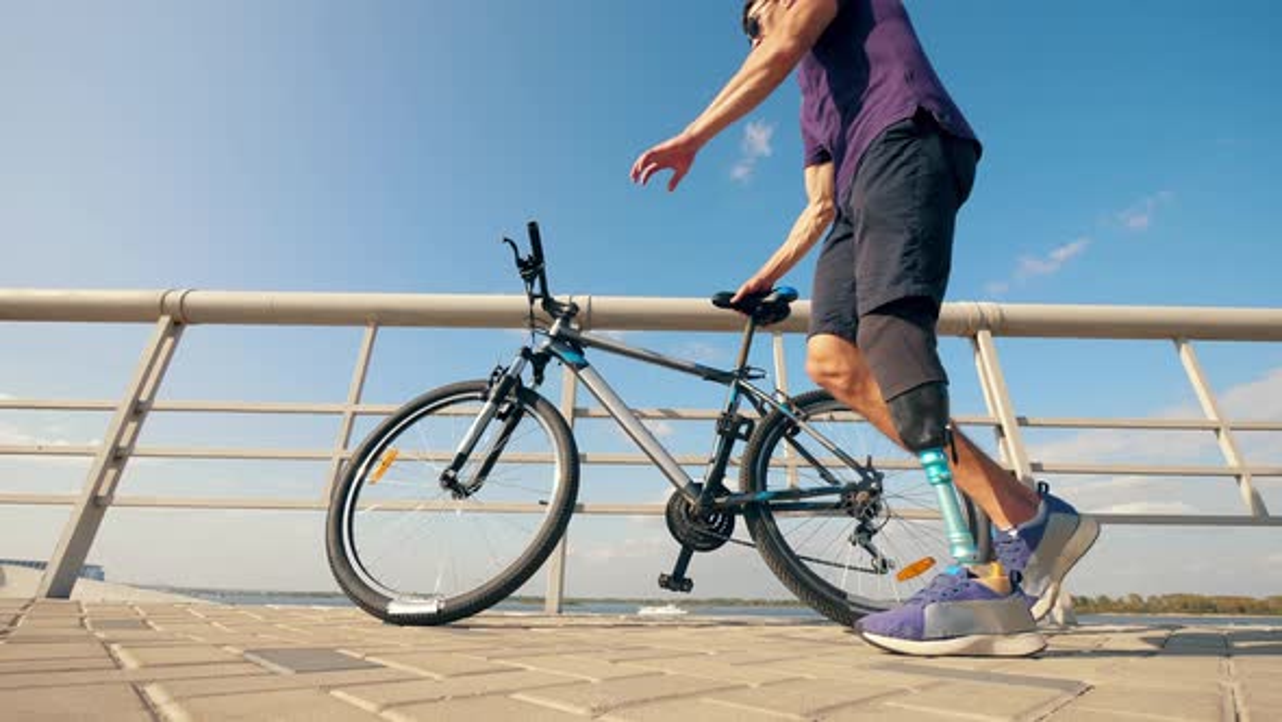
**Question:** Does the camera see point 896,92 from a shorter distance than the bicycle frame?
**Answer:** yes

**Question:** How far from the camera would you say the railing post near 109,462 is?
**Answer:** 2.20 m

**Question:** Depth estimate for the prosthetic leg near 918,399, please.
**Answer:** 1.34 m

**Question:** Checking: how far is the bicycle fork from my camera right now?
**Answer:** 1.96 m

